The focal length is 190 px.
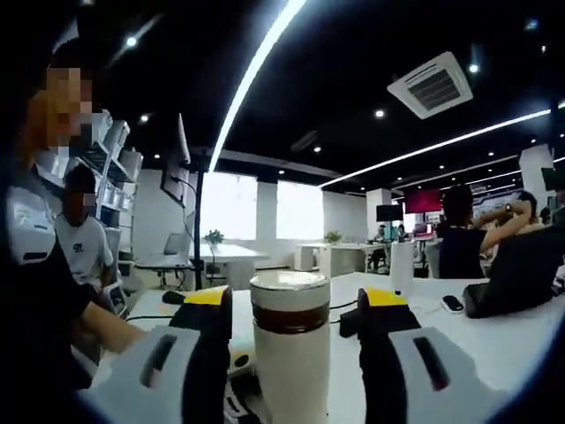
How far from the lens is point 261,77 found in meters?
2.061

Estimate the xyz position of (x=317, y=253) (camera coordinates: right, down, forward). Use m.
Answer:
(0.622, 1.216, 4.616)

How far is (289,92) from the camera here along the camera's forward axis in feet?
7.776

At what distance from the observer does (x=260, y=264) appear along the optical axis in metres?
4.731

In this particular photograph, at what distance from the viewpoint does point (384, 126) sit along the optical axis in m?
2.975

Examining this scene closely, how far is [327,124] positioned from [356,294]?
3.093 m

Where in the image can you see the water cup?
(290, 371)

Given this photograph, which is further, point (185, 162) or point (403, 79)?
point (403, 79)

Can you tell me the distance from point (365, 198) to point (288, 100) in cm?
541.2

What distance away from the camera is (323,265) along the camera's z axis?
3.957m

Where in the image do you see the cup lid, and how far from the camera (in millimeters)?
(290, 291), 100 millimeters

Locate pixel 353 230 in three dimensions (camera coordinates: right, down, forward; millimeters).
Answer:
(2159, 882, 6366)

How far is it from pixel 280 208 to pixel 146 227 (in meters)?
3.748

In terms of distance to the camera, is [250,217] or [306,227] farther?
[306,227]

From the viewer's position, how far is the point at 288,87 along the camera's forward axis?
2284 mm

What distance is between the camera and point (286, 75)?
80.41 inches

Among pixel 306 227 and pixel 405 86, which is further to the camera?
pixel 306 227

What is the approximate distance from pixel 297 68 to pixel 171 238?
3.076 meters

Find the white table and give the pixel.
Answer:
[494,353]

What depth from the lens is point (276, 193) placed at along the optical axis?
5483 mm
